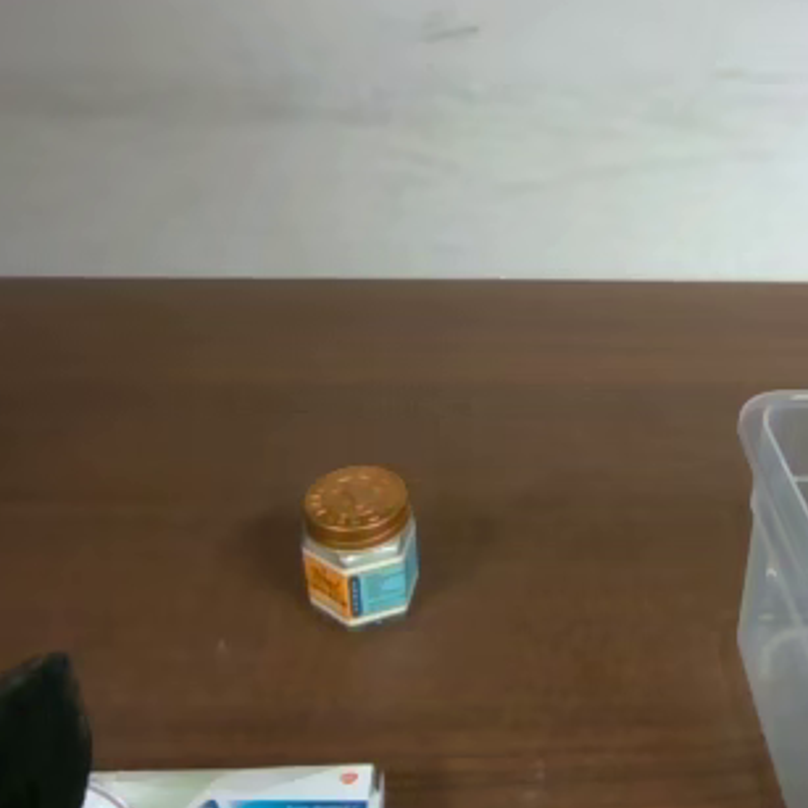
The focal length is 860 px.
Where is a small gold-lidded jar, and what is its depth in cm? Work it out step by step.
Position in the image: (361, 530)
Endpoints: (360, 467), (360, 625)
Span in the image = 625 − 467 = 158 px
Real span ≈ 6.1 cm
Distance from the camera = focal length × real span / span in the image = 860 × 6.1 / 158 = 33.2 cm
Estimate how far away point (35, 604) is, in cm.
34.4
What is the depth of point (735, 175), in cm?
60.3
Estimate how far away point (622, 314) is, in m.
0.592
